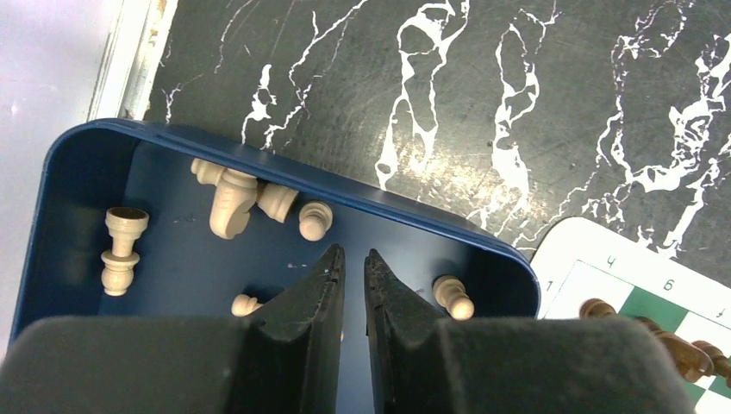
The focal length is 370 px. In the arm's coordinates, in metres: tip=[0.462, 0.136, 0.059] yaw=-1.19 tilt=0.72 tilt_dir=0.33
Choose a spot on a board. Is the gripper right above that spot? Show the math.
Board: at (590, 265)
Spot straight below the gripper: (350, 234)
Error right in the image ≈ 0.128 m
Error up in the image ≈ -0.018 m
Image right, in the arm's axes = (cos(yaw), sin(yaw)) = (cos(-1.19), sin(-1.19)) = (0.372, -0.928)
Image up, in the arm's axes = (-sin(yaw), cos(yaw)) = (0.928, 0.372)
Move = error right × image right + error up × image up = 0.128 × (0.372, -0.928) + (-0.018) × (0.928, 0.372) = (0.031, -0.125) m
Goal = tip + move = (0.462, 0.136) + (0.031, -0.125) = (0.493, 0.011) m
Length of the move = √(0.031² + (-0.125)²) = 0.129 m
Lined up (within 0.02 m)? 0.129 ≥ 0.02, so no
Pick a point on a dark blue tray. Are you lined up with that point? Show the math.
Dark blue tray: at (117, 161)
Spot straight below the gripper: (350, 234)
Error right in the image ≈ -0.103 m
Error up in the image ≈ 0.037 m
Image right, in the arm's axes = (cos(yaw), sin(yaw)) = (cos(-1.19), sin(-1.19)) = (0.372, -0.928)
Image up, in the arm's axes = (-sin(yaw), cos(yaw)) = (0.928, 0.372)
Move = error right × image right + error up × image up = -0.103 × (0.372, -0.928) + 0.037 × (0.928, 0.372) = (-0.004, 0.109) m
Goal = tip + move = (0.462, 0.136) + (-0.004, 0.109) = (0.458, 0.245) m
Length of the move = √((-0.004)² + 0.109²) = 0.109 m
Lined up (within 0.02 m)? 0.109 ≥ 0.02, so no
